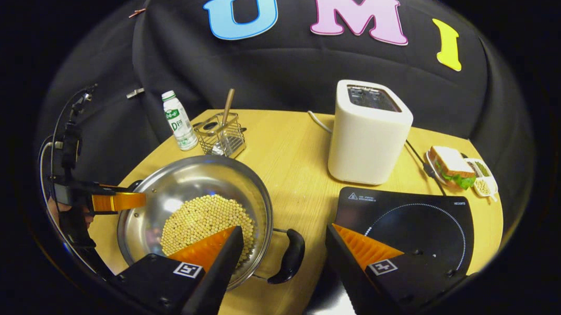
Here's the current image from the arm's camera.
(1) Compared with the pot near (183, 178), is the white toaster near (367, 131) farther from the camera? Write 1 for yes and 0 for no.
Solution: 0
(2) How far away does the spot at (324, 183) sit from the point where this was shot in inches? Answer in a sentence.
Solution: The estimated depth of the spot at (324, 183) from the camera is 12.3 in.
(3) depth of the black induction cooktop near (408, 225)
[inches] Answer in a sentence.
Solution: From where the picture was taken, the black induction cooktop near (408, 225) is about 6.5 in away.
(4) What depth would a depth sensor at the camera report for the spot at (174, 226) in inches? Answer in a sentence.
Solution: The distance between the lens and the spot at (174, 226) is 8.8 in.
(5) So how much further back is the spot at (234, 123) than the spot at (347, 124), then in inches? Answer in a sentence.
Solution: The depth gap between the spot at (347, 124) and the farther spot at (234, 123) is 6.8 in.
